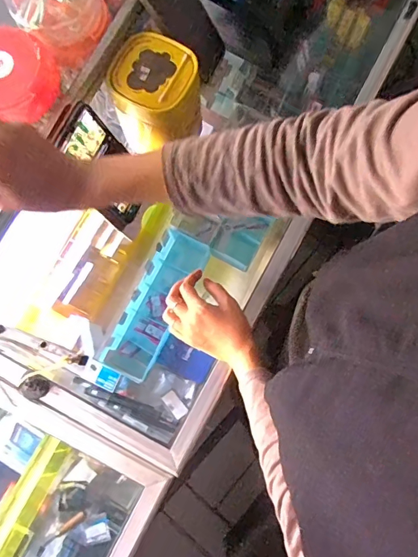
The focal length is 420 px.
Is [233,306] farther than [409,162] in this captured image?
Yes

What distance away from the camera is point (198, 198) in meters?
0.417

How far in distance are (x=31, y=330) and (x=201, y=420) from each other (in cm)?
49.5

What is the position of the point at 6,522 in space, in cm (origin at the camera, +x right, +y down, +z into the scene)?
(-34.2, 41.5, 69.8)

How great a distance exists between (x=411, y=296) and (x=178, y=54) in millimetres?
473

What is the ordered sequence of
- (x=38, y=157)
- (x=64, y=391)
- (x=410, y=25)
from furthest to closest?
(x=410, y=25) → (x=64, y=391) → (x=38, y=157)

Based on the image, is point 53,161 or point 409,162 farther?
point 53,161

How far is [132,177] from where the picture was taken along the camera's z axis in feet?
1.407

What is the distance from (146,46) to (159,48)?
17 millimetres

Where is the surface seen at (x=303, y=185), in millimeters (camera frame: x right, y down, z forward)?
(85, -82, 383)

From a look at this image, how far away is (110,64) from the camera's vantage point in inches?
22.06

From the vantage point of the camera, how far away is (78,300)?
3.049 ft

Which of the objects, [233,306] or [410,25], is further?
[410,25]

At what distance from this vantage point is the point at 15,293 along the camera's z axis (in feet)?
3.269

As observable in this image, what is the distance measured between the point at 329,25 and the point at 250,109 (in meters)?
0.205

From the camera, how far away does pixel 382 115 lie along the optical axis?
0.305 meters

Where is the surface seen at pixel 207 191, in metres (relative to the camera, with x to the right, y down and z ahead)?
(-0.001, -0.081, 0.408)

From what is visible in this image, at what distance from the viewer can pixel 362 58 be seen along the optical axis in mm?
824

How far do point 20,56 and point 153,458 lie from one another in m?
0.517

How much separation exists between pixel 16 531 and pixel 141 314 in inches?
16.11

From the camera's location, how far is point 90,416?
23.26 inches

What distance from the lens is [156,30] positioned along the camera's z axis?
23.29 inches

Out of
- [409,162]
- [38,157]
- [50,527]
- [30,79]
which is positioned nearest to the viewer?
[409,162]
